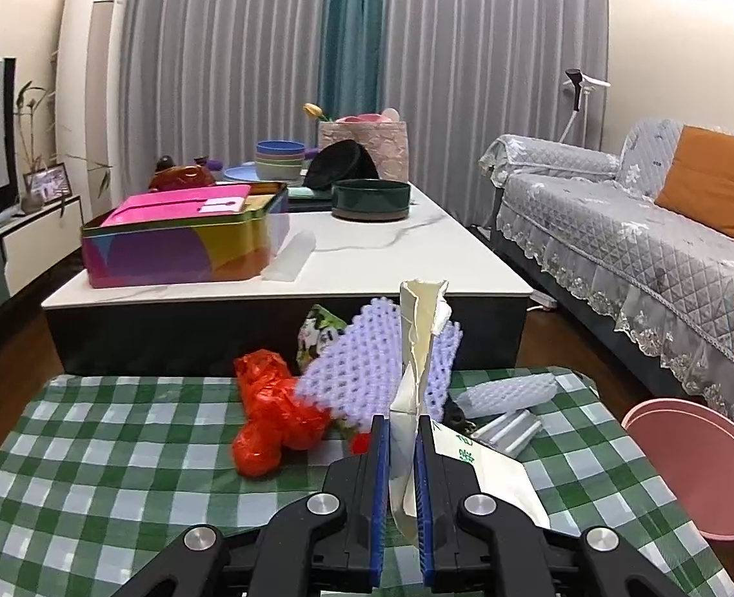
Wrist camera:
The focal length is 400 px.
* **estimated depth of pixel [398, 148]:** 0.894 m.
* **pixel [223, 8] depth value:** 1.659 m.
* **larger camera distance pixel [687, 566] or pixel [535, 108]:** Pixel [535, 108].
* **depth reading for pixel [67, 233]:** 1.361 m.
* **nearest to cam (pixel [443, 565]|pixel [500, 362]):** Pixel [443, 565].
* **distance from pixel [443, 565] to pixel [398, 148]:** 0.930 m.
